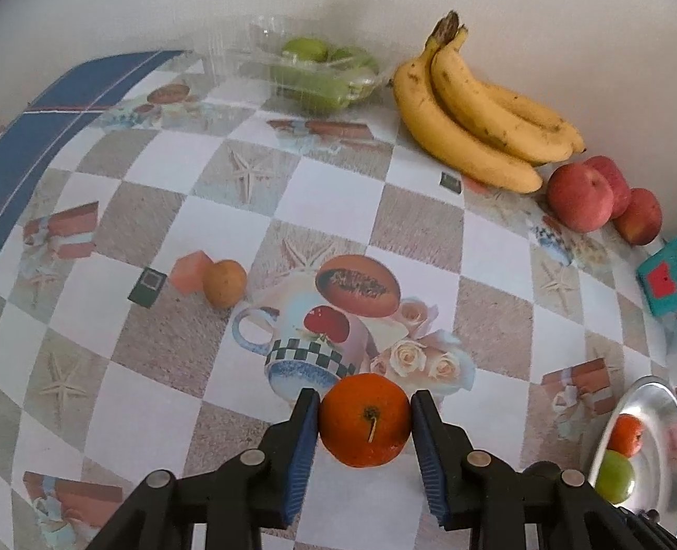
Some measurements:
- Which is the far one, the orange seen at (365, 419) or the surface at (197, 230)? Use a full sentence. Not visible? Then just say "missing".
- Of the pair the orange seen at (365, 419) and the surface at (197, 230), the one farther out is the surface at (197, 230).
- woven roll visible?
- no
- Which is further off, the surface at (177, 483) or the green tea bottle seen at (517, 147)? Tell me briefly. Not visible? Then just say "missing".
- missing
